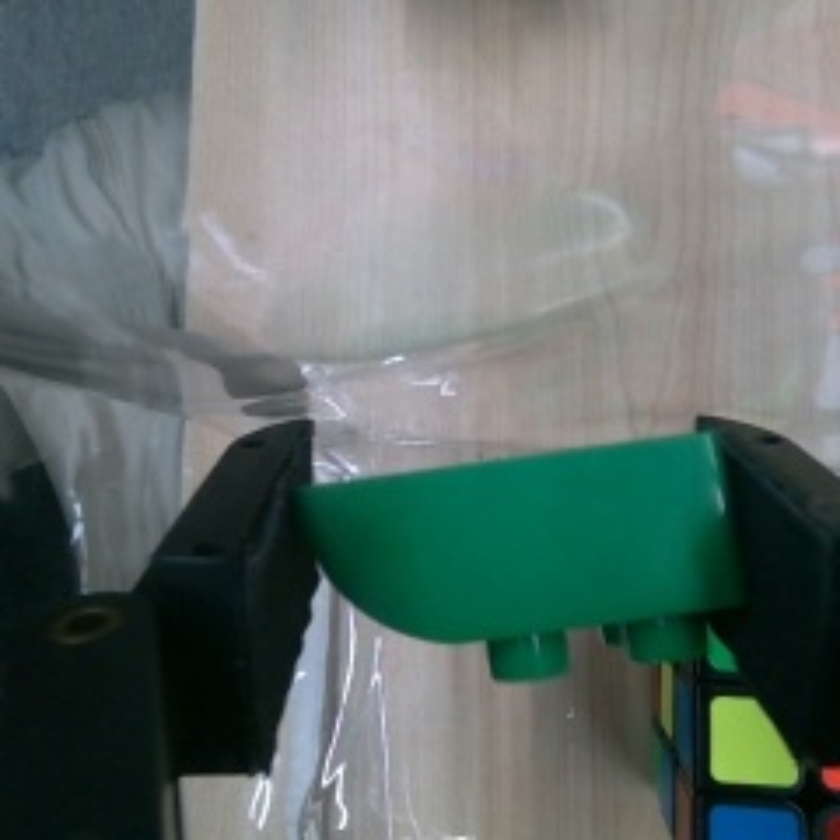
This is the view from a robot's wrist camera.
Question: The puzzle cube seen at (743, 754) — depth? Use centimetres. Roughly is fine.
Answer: 13 cm

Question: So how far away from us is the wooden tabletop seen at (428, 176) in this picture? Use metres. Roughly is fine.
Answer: 0.21 m

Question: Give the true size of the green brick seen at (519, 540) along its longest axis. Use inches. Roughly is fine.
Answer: 2 in

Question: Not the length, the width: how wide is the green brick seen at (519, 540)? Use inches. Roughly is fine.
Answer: 1 in

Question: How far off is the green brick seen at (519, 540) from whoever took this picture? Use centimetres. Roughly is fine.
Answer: 8 cm

